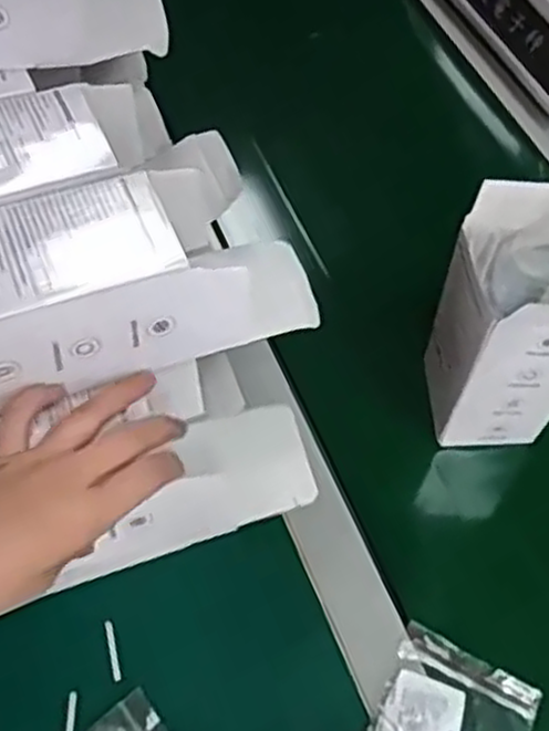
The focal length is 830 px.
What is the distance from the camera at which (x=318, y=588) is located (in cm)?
55.4

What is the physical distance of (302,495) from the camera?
504 mm

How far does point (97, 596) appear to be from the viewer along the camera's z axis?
0.556 m

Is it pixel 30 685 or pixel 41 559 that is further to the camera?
pixel 30 685

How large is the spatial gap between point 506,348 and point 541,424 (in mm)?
117

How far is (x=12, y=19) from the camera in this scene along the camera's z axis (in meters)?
0.462

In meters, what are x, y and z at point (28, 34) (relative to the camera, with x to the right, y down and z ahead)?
(-0.143, -0.191, 0.471)

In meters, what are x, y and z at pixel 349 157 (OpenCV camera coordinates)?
(0.092, -0.255, 0.996)

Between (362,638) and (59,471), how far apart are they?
239 millimetres

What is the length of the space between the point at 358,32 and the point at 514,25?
0.800 ft

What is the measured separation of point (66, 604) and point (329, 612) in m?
0.162

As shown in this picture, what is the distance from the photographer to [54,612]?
0.548 metres

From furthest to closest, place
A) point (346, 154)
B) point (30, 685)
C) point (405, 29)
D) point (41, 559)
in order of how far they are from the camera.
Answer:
point (346, 154)
point (405, 29)
point (30, 685)
point (41, 559)

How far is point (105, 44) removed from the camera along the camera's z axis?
1.588 ft

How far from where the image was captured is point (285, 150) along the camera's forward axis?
100.8 cm

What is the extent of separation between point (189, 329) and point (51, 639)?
223 millimetres

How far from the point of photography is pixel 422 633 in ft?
1.784

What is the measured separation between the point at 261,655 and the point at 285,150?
25.02 inches

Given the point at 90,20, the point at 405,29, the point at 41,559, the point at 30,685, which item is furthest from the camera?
the point at 405,29

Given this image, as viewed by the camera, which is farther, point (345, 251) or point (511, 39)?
point (345, 251)

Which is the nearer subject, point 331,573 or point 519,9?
point 331,573

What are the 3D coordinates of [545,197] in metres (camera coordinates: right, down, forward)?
(0.161, -0.099, 0.477)

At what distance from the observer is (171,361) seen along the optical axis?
469mm
